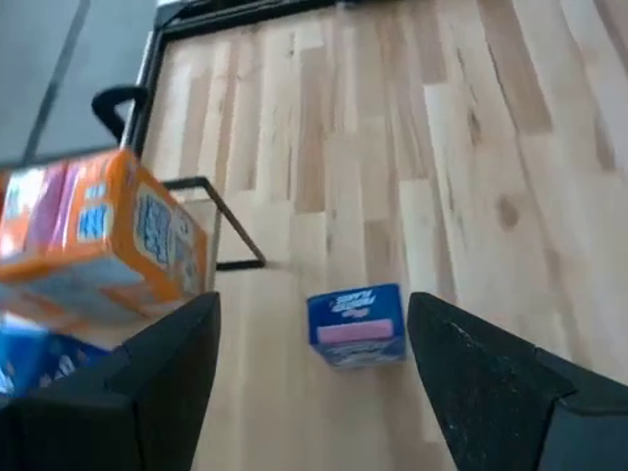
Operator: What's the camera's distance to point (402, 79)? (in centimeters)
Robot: 58.2 cm
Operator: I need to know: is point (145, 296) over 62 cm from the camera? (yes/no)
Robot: no
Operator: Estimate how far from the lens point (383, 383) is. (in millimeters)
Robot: 415 mm
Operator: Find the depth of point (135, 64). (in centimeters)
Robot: 214.1 cm
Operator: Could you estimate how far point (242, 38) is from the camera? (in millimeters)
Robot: 692 mm
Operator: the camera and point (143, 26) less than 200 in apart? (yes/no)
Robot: yes
